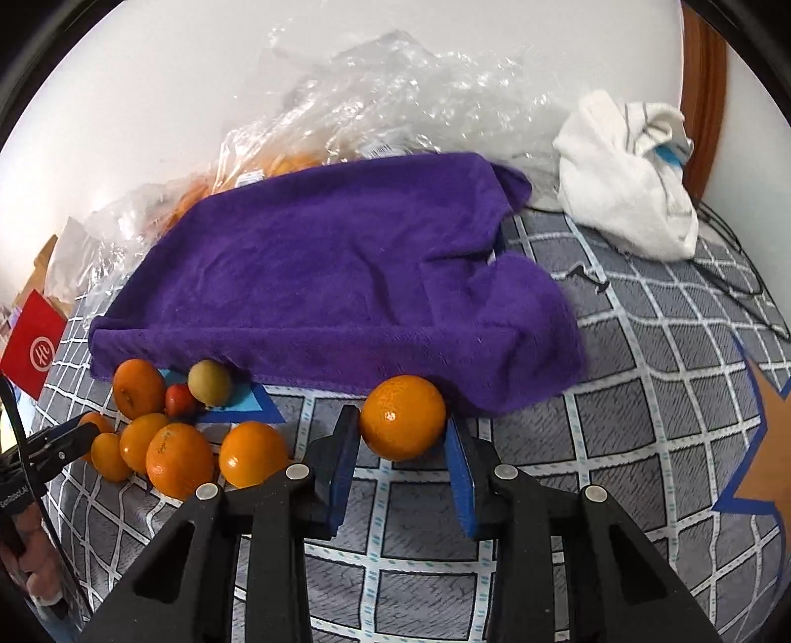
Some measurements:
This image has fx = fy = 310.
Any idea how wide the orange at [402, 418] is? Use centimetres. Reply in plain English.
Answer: From the image, the width of the orange at [402, 418] is estimated at 3.2 centimetres.
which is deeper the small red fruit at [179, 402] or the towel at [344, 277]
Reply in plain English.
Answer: Of the small red fruit at [179, 402] and the towel at [344, 277], the more remote from the camera is the towel.
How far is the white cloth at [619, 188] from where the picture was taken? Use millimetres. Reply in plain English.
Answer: From the viewpoint of this photo, the white cloth at [619, 188] is 151 millimetres away.
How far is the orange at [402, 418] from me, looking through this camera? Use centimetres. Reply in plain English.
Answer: In this image, the depth of the orange at [402, 418] is roughly 10.1 centimetres.
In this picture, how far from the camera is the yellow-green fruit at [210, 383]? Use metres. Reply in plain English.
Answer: In camera coordinates, the yellow-green fruit at [210, 383] has a depth of 0.140 metres.
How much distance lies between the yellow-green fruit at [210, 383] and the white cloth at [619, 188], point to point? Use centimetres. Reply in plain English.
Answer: From the yellow-green fruit at [210, 383] to the white cloth at [619, 188] it is 28.2 centimetres.
